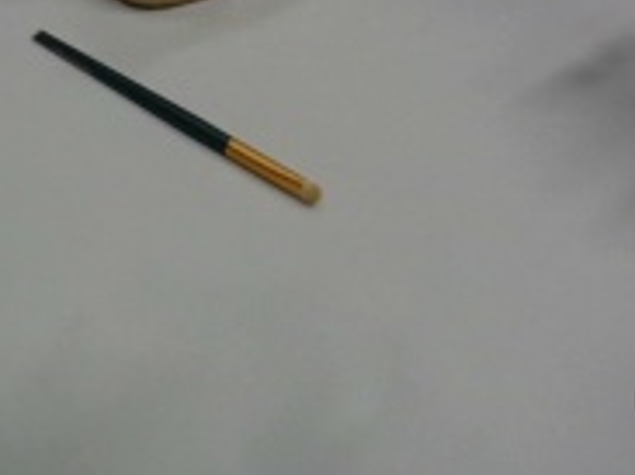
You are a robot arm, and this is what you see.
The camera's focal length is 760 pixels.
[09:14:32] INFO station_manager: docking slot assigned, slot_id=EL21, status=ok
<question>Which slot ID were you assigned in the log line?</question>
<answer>Slot EL21</answer>
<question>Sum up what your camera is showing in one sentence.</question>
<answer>A small dark-handled brush with a gold-coloured band rests on a mostly bare, pale grey surface.</answer>
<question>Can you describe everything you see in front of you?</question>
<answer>A slim brush with a dark handle, a gold-coloured metal section and a short pale tip lies on a plain light grey surface. Part of a brownish object pokes in at the top edge, and there is a soft dark shadow on the right. The rest of the surface is empty.</answer>
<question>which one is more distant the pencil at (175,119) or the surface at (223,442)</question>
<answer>the pencil at (175,119)</answer>
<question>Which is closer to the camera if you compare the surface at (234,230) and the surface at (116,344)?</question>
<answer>the surface at (116,344)</answer>
